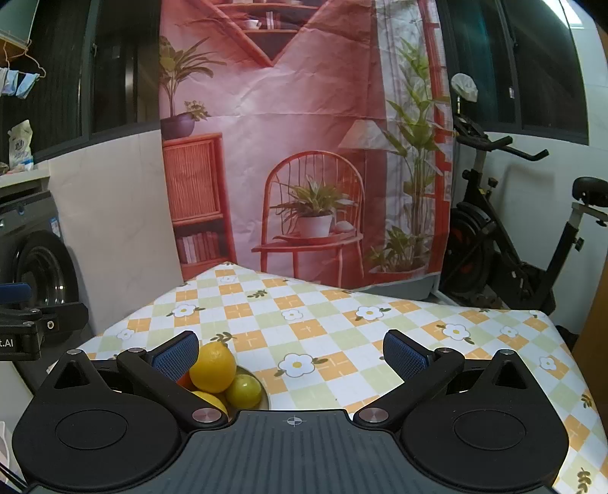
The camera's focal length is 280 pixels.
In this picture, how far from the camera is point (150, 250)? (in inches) The depth is 47.2 in.
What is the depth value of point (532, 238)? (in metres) That's 1.038 m.
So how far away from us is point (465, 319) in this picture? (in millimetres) It's about 482 mm away.
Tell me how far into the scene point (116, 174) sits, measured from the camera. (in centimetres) Its depth is about 104.4 cm.
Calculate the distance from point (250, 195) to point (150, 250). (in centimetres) About 58.8 cm, straight-line.
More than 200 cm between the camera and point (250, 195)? No
